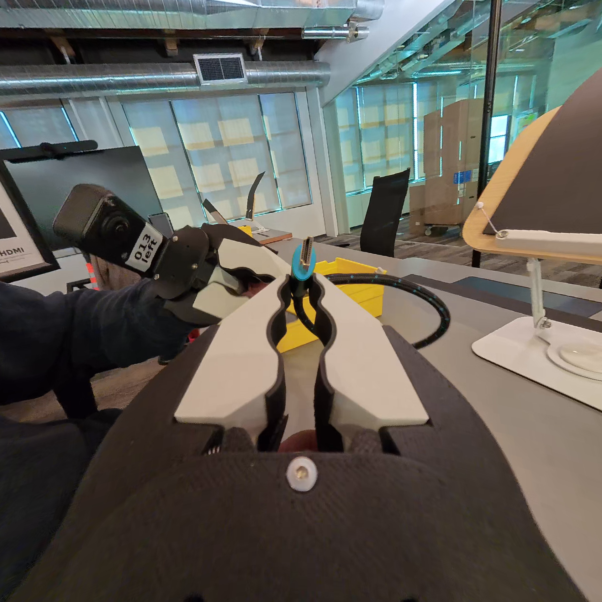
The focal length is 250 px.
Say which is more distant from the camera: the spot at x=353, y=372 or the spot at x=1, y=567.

spot at x=1, y=567

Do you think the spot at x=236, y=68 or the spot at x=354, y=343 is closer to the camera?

spot at x=354, y=343

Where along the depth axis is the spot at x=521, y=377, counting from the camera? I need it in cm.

33.4

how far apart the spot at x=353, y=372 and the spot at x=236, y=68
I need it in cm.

496.3

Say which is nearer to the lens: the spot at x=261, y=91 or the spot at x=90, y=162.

spot at x=90, y=162

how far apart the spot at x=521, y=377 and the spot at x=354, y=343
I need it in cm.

37.9

